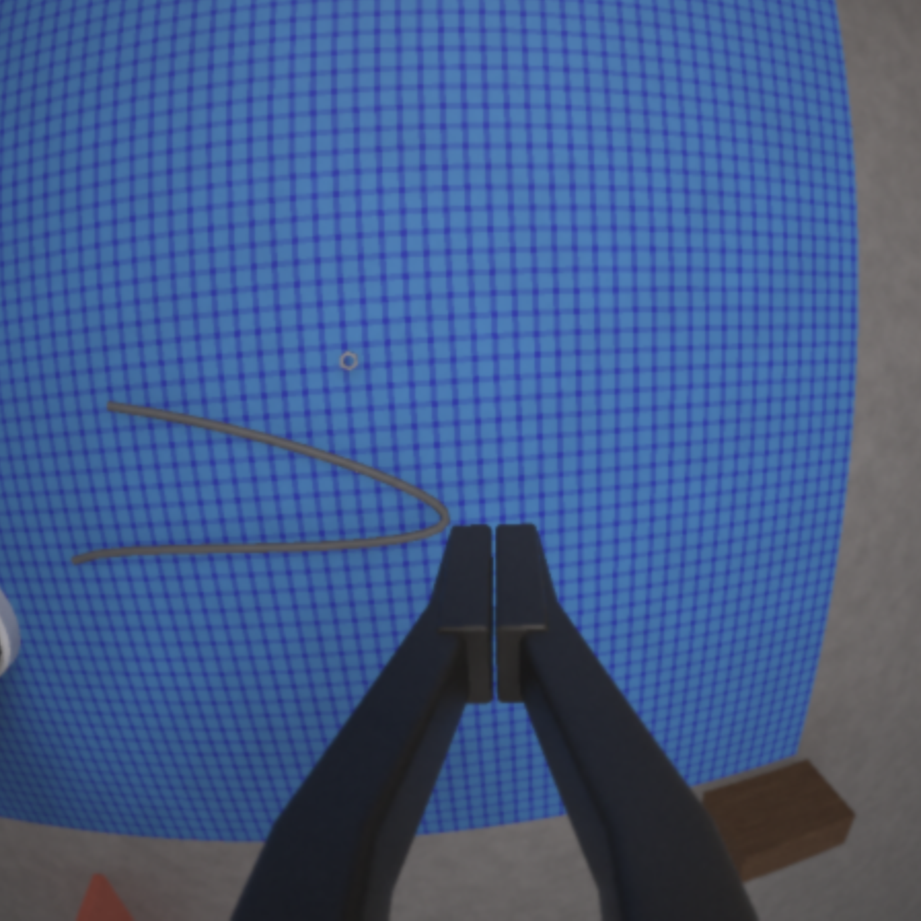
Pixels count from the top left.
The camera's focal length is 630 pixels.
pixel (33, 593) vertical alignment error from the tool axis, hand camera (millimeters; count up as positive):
-145
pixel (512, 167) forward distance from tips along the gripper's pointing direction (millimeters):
250
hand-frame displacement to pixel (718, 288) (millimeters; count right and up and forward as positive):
[141, 36, 264]
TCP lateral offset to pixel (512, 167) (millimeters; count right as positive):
10
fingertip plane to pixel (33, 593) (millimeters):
171
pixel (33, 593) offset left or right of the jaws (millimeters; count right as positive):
-322
